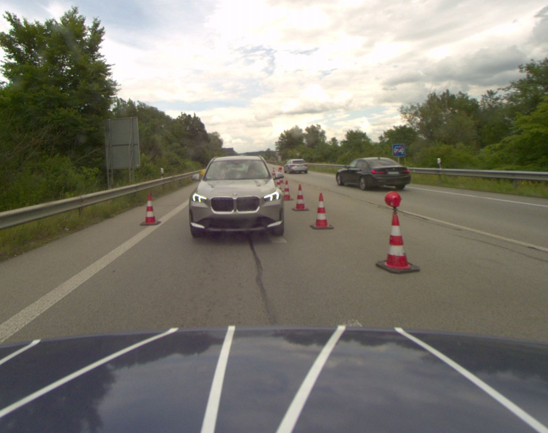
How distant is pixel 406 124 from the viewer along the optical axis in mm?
47012

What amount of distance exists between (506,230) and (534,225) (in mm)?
915

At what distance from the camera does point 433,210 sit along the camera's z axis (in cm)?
1010

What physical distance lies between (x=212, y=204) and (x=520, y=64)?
87.8 m

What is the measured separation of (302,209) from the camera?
31.9 feet

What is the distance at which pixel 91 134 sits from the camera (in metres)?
14.1

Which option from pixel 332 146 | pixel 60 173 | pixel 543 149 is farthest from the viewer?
pixel 332 146

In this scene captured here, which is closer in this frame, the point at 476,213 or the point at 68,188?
the point at 476,213

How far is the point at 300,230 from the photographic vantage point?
25.5 ft

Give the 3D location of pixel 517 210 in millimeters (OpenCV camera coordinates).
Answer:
(6613, -278, 10062)

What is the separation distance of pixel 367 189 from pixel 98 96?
492 inches

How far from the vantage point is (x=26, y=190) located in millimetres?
9105

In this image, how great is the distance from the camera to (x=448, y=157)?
77.4 ft

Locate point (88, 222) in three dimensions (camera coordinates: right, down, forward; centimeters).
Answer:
(-501, 16, 831)

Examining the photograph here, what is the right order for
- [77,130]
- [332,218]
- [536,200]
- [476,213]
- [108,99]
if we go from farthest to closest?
[108,99] > [77,130] > [536,200] > [476,213] > [332,218]

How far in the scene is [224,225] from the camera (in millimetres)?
5693

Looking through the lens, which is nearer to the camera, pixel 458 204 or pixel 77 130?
pixel 458 204

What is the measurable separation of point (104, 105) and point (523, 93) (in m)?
63.9

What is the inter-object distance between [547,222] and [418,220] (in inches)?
106

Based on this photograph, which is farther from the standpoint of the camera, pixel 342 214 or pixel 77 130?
pixel 77 130

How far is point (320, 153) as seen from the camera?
72708 mm

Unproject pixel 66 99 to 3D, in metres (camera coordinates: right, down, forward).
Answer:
(-8.83, -4.87, 12.18)

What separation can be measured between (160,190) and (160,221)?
7497 mm
